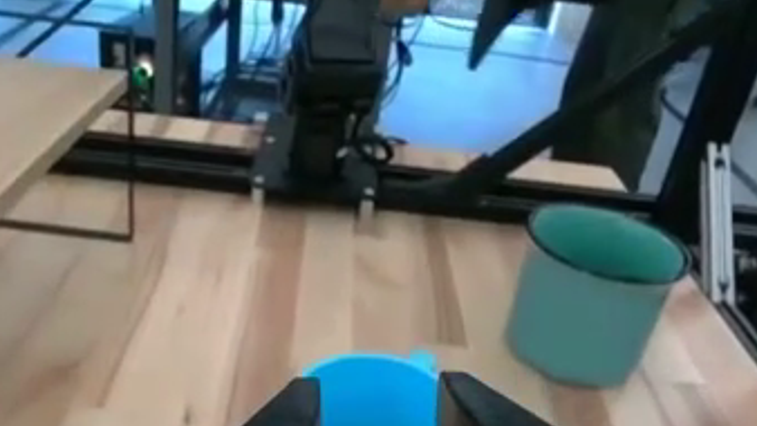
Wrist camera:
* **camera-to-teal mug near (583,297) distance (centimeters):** 47.7
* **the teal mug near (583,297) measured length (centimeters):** 13.1
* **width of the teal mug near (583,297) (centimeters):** 9.3
